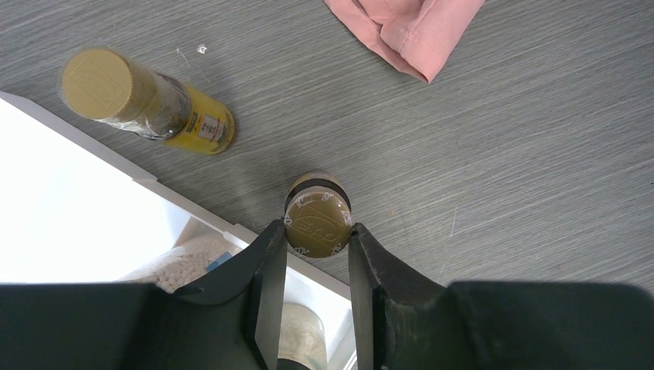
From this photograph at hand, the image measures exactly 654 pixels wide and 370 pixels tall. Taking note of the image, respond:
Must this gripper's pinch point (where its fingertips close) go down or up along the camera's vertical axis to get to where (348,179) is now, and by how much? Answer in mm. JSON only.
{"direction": "up", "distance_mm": 26}

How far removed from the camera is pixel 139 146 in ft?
0.914

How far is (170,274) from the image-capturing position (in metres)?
0.193

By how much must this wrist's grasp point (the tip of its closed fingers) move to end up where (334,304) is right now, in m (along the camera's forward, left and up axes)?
(0.137, -0.013, -0.082)

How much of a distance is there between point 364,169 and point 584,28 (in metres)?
0.225

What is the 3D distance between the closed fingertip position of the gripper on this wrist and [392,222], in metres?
0.152

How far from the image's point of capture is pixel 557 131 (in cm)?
28.7

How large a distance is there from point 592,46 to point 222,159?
1.089 ft

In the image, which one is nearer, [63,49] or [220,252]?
[220,252]

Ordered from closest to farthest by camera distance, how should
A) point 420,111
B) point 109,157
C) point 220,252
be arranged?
point 220,252 → point 109,157 → point 420,111

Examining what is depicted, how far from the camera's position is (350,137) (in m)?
0.283

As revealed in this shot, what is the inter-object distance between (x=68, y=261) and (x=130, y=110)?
21.9 cm

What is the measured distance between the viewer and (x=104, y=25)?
27.3cm

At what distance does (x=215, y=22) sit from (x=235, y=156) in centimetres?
11.2

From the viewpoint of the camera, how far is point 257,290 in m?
0.079

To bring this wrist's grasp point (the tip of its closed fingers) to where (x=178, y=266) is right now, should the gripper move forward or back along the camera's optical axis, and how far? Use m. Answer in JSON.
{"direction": "forward", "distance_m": 0.050}

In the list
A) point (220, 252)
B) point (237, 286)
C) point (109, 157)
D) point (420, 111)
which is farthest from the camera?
point (420, 111)

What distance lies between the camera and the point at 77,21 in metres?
0.272

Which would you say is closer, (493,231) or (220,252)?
(220,252)

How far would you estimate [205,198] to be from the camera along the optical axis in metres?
0.282

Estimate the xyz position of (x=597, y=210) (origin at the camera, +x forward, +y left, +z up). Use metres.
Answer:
(0.292, -0.243, -0.019)

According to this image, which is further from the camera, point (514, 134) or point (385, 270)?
point (514, 134)

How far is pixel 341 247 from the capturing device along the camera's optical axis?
13.5cm

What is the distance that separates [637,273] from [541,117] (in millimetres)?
165

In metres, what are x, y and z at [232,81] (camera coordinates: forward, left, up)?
(0.278, 0.075, 0.090)

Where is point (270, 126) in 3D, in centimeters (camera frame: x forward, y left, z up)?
(28.1, 4.4, 5.2)

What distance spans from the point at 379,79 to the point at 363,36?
0.036 meters
